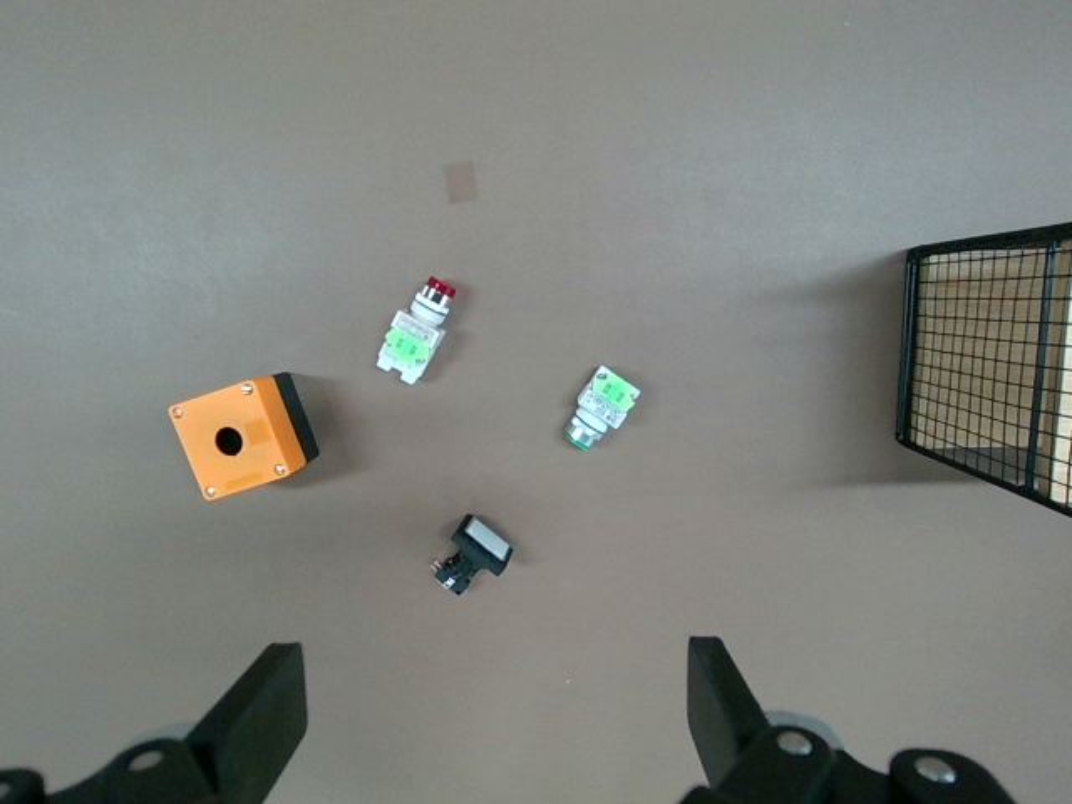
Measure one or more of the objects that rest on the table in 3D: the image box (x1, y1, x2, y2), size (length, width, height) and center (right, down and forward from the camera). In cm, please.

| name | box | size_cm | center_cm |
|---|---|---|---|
| orange control box | [169, 372, 318, 501] | [8.0, 7.6, 6.4] | [-22.4, 2.3, 51.5] |

